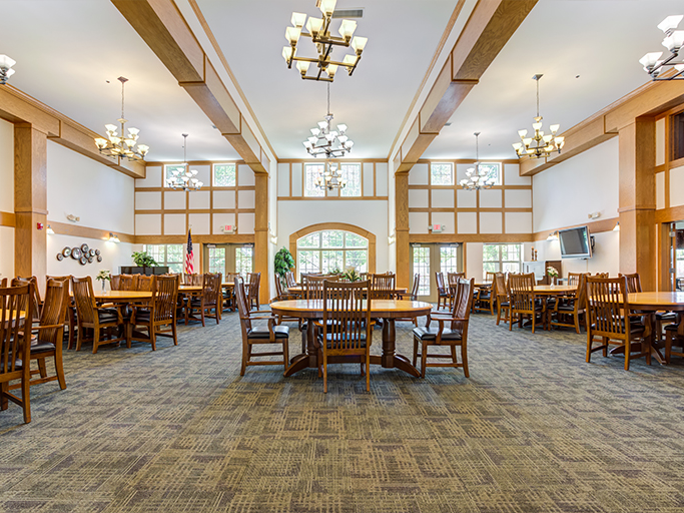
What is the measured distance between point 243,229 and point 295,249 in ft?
5.90

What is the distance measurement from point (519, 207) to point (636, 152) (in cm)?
494

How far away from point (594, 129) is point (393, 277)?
21.1ft

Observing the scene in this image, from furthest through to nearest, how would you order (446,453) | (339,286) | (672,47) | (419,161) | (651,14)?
(419,161)
(651,14)
(672,47)
(339,286)
(446,453)

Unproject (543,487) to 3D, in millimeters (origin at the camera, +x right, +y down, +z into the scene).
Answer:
(1154, 1326, 2332)

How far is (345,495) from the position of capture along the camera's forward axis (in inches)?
88.5

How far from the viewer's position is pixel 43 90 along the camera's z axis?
7.63 meters

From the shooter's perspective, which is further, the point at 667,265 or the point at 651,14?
the point at 667,265

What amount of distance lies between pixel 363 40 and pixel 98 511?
4849mm

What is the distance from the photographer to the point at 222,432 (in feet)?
9.69

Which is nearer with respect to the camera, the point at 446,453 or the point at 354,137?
the point at 446,453

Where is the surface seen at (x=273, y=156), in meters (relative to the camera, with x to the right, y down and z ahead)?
(-2.15, -3.13, 12.54)

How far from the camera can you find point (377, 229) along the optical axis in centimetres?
1308

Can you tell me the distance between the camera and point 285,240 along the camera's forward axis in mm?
13177

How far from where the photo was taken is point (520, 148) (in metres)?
8.11

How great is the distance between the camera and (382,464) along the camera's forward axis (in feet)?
8.35

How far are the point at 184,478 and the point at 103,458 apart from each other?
2.12ft

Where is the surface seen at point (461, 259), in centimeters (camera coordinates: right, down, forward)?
(386, 8, 1312)

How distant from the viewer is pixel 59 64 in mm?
6681

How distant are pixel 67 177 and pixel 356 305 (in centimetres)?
938

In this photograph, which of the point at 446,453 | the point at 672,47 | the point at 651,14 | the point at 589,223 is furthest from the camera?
the point at 589,223

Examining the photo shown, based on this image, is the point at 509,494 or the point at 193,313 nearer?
the point at 509,494

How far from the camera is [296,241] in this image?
43.4 feet
